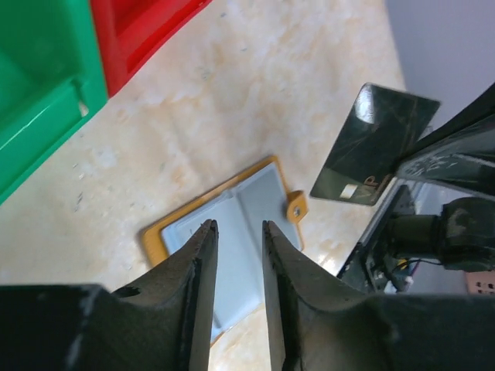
**In this image, is the dark VIP card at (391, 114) less than 200 mm from the tips of the fingers? Write 1 for yes and 0 for no.**
1

